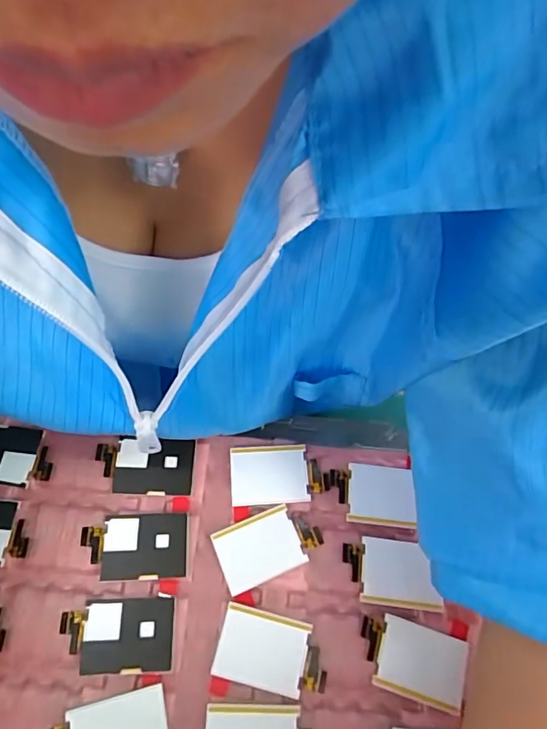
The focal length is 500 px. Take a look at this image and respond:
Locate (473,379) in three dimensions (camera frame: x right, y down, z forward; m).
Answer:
(0.078, 0.006, 0.195)

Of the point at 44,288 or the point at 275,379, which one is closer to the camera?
the point at 44,288

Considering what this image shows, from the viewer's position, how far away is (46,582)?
10.76 inches

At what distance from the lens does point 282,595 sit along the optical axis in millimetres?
280

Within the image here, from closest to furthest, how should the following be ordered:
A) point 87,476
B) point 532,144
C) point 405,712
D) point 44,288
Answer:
point 532,144
point 44,288
point 405,712
point 87,476

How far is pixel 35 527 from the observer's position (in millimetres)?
285

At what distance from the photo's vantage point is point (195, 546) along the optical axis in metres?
0.29

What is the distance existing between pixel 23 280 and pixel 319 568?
0.22 m

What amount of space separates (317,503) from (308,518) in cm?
1.0

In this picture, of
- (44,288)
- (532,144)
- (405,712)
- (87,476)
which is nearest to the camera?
(532,144)

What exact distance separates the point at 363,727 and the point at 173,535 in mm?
137

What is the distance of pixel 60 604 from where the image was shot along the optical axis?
26.8cm

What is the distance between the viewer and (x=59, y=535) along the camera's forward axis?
0.931ft

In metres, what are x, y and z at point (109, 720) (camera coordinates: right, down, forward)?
(-0.080, 0.174, 0.245)

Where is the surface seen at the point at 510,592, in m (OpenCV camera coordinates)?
(0.090, 0.086, 0.190)

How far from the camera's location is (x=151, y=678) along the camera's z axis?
258 millimetres

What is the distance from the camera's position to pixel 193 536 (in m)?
0.29

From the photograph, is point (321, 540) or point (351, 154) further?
point (321, 540)

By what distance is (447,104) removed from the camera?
0.14m

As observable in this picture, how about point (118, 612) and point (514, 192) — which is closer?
point (514, 192)

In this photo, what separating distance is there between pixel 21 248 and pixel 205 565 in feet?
0.66

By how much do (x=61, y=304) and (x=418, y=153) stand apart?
121 millimetres

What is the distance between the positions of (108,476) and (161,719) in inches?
4.99
